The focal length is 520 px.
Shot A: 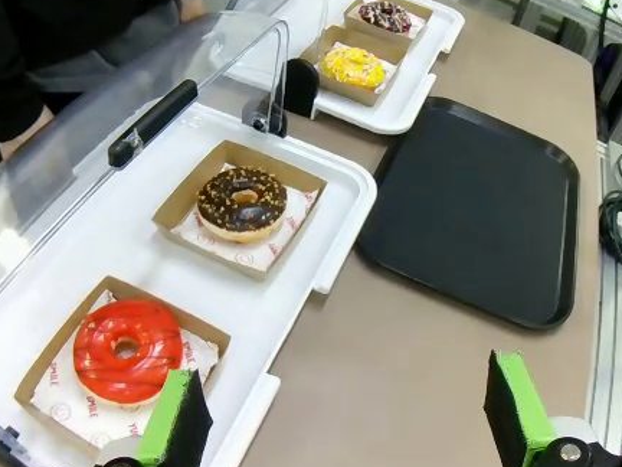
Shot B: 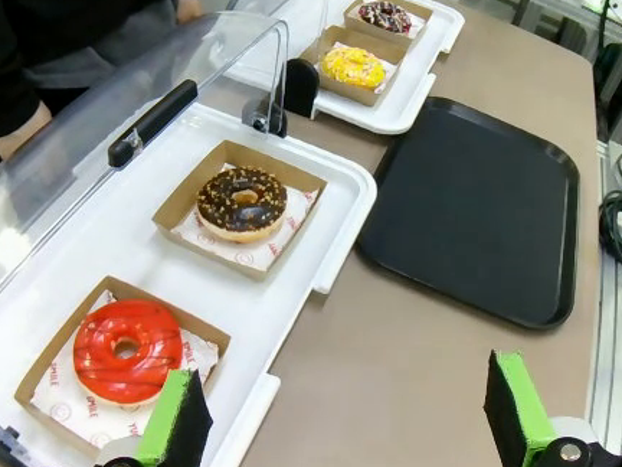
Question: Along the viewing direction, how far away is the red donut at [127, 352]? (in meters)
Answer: 0.416

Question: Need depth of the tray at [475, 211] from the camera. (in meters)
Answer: 0.619

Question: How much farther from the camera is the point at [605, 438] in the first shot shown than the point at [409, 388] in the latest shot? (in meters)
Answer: 0.134

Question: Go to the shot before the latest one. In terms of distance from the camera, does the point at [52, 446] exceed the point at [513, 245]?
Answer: no

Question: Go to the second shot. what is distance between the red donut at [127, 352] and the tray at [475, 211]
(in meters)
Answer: 0.430

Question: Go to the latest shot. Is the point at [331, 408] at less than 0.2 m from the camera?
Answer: no

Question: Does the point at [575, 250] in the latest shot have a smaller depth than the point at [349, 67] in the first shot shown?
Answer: yes

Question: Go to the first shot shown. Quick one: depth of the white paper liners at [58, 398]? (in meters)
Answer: 0.396

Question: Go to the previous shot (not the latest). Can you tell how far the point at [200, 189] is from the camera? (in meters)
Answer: 0.536

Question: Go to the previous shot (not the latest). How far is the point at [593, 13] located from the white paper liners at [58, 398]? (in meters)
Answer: 1.616

